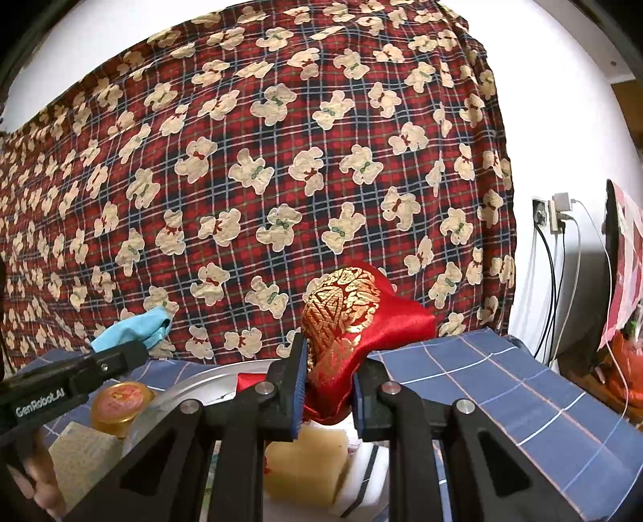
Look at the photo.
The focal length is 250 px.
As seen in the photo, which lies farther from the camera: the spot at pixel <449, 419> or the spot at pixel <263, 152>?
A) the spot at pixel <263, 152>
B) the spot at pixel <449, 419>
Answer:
A) the spot at pixel <263, 152>
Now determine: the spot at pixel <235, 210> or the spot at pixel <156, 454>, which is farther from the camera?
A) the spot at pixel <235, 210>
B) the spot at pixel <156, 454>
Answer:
A) the spot at pixel <235, 210>
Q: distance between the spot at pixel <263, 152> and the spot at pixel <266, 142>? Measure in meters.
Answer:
0.018 m
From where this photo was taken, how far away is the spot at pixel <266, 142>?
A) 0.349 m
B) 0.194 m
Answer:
A) 0.349 m
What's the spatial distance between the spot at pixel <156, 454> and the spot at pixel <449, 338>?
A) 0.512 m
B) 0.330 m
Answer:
A) 0.512 m
